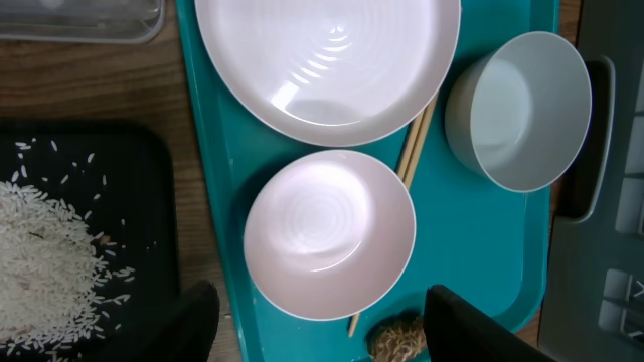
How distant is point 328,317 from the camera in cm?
22.9

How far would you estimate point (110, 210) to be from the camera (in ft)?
0.72

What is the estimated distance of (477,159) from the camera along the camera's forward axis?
0.24 m

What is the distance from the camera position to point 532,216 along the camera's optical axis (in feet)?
1.05

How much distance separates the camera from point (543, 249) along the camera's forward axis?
320 mm

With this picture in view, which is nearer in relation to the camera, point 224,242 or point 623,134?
point 224,242

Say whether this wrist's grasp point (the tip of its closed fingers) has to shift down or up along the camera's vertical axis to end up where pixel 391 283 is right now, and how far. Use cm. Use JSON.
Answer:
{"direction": "down", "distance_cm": 4.0}

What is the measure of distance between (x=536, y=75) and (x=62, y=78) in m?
0.35

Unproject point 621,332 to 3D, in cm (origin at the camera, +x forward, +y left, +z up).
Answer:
(29.1, -26.7, -13.5)

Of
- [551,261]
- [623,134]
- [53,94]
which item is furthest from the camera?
[551,261]

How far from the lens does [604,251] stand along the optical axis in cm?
29.8

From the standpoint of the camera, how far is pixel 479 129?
283 mm

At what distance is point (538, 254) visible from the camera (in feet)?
1.06

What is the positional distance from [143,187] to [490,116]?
11.15 inches

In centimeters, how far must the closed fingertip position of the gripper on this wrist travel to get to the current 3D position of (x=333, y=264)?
17.2

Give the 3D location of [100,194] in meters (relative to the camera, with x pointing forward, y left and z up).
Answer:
(0.216, 0.149, -0.008)

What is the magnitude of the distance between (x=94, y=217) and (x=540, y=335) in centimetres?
44.8

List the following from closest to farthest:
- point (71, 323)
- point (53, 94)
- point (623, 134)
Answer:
point (53, 94)
point (71, 323)
point (623, 134)

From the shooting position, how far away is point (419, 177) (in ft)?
0.92

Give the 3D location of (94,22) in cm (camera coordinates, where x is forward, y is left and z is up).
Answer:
(19.7, 14.0, 9.7)

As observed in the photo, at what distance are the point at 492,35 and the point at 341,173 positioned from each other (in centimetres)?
17.8

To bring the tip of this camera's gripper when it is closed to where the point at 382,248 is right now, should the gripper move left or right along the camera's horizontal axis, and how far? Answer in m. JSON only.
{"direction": "right", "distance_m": 0.047}

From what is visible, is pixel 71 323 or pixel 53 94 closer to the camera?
pixel 53 94

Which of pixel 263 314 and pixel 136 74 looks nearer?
pixel 136 74

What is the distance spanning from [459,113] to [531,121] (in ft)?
0.32

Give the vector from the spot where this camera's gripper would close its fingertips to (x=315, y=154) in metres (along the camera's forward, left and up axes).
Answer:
(0.113, 0.004, 0.051)

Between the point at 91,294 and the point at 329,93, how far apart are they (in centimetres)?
22.0
